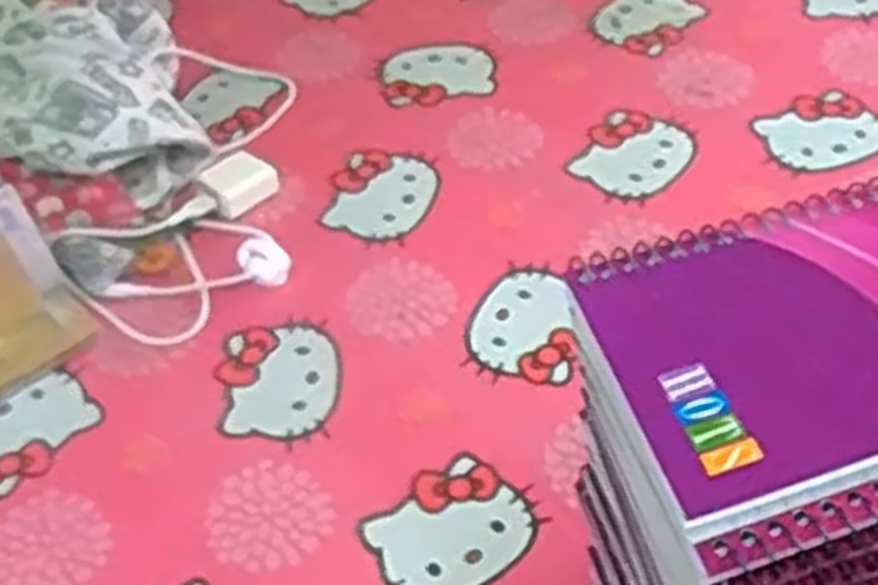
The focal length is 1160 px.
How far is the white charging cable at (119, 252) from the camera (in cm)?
70.8
